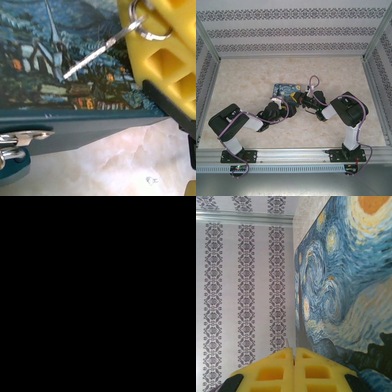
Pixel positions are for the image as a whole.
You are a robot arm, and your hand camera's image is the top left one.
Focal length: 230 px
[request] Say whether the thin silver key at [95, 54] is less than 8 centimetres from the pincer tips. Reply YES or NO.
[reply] YES
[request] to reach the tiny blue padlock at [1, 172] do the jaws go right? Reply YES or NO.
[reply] NO
